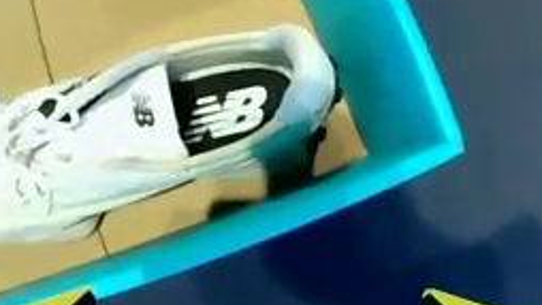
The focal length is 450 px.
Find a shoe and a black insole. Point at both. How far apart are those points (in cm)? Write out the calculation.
Shoe: pixel (33, 169), depth ≈ 23.8 cm
Black insole: pixel (227, 105), depth ≈ 28.4 cm
Gap in the image plane ≈ 11.8 cm
Depth gap = 28.4 − 23.8 = 4.6 cm
Straight-line distance = √(gap in the image plane² + depth gap²) = √(11.8² + 4.6²) = 12.7 cm
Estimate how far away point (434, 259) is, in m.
0.33
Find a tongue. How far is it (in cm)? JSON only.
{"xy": [133, 122], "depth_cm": 23.1}
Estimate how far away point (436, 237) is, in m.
0.33
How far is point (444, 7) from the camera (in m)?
0.35
